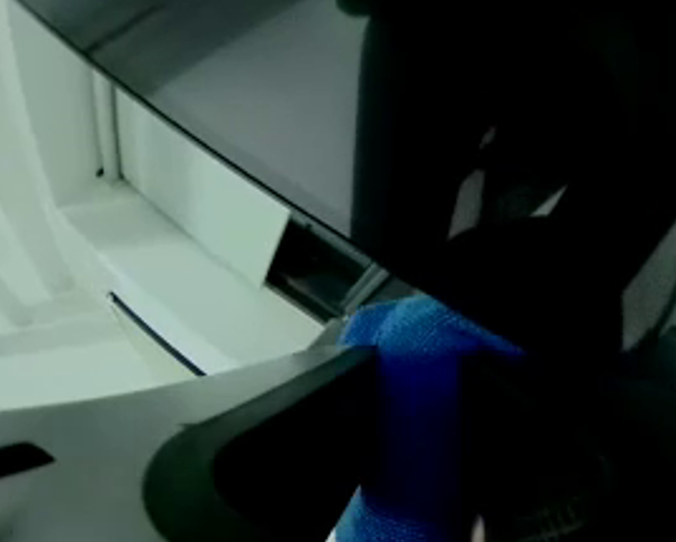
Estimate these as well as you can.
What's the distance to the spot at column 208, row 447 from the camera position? Approximately 6.0cm.
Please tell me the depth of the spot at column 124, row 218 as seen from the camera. Approximately 113.1cm.
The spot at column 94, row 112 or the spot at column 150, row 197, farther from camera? The spot at column 150, row 197.
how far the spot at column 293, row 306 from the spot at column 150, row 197 Approximately 54.6cm.
